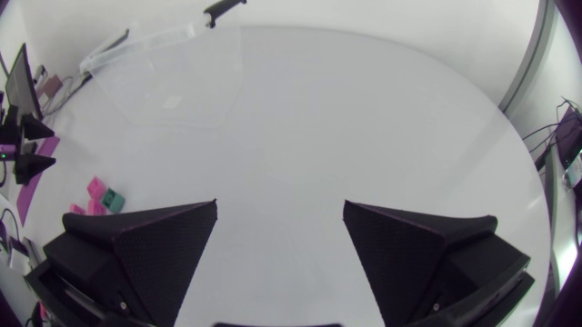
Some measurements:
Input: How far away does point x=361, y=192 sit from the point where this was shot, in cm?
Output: Point x=361, y=192 sits about 24.2 centimetres away.
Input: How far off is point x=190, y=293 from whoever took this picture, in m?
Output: 0.177 metres from the camera.
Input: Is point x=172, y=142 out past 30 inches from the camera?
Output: No.
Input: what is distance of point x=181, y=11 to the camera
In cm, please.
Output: I'd say 29.1 centimetres.
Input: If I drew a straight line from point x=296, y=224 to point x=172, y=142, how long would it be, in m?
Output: Roughly 0.238 metres in a straight line.
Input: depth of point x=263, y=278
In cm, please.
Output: About 19.0 centimetres.
